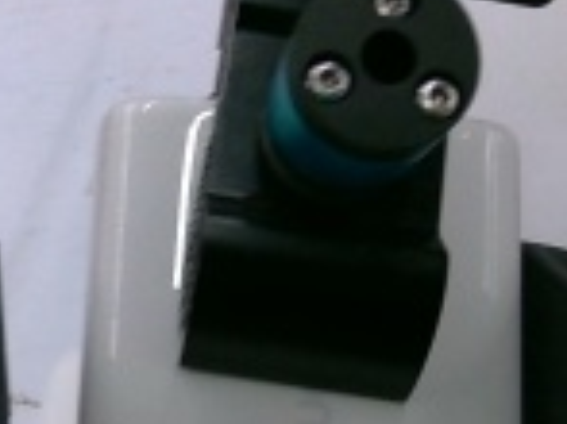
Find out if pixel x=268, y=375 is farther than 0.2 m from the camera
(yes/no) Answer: no
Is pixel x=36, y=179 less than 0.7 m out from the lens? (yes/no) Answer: yes
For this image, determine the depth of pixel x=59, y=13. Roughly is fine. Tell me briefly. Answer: Estimated at 0.40 m.
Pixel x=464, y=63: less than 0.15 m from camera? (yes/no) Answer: yes
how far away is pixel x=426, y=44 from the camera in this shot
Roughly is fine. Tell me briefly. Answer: Somewhere near 0.08 m.
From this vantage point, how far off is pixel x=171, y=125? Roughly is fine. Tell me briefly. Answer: Roughly 0.11 m from the viewpoint.
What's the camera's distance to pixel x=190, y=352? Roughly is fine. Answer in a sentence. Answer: It's 0.09 m away.
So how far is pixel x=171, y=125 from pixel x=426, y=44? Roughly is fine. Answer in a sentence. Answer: My estimate is 0.04 m.
